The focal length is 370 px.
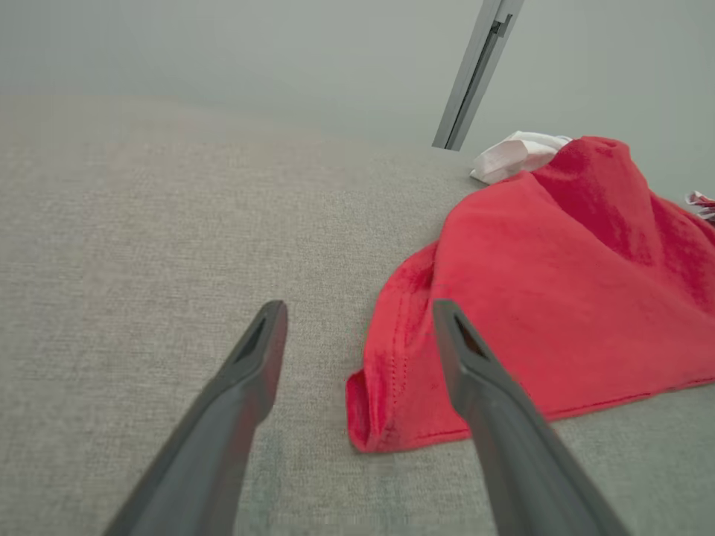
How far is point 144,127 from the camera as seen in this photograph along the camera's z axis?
0.309 meters

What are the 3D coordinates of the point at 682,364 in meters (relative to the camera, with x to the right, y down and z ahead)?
(0.195, 0.058, 0.215)

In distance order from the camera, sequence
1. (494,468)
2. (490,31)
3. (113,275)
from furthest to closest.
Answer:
(490,31)
(113,275)
(494,468)

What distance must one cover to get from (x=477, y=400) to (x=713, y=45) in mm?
956

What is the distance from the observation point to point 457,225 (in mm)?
236

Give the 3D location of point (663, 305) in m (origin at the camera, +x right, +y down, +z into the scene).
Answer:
(0.201, 0.025, 0.236)

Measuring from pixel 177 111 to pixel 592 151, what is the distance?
366 millimetres

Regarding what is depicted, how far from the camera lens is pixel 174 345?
167 mm

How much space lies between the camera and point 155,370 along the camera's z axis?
157 mm

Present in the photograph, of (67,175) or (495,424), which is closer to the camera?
(495,424)

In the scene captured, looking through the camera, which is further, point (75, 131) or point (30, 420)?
point (75, 131)

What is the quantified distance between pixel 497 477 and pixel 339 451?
0.101m

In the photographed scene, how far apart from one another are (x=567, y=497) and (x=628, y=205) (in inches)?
12.19

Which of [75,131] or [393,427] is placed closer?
[393,427]

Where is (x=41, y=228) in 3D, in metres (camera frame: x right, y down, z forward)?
(-0.171, -0.022, 0.200)

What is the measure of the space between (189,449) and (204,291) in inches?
5.43

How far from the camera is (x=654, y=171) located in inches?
32.20

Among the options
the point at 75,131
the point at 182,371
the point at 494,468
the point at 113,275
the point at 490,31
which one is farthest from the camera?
the point at 490,31

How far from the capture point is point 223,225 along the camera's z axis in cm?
22.8

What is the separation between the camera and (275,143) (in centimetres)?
33.4

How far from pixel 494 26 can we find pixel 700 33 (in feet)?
1.282

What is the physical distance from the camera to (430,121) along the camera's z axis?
702 millimetres

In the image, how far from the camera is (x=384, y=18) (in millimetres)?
578
